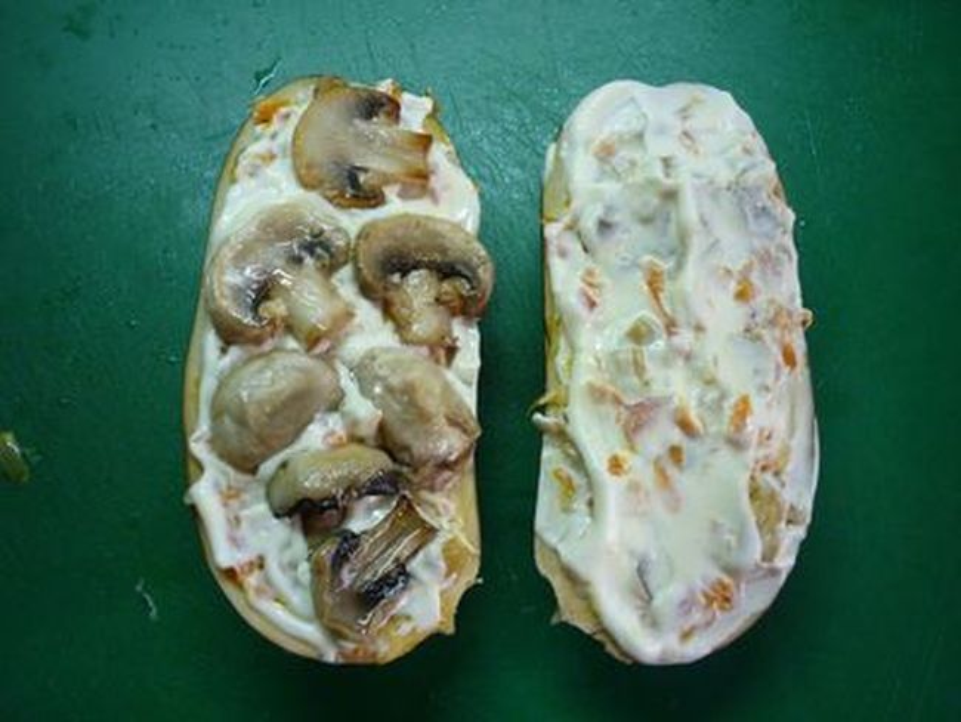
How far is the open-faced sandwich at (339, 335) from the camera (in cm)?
28.2
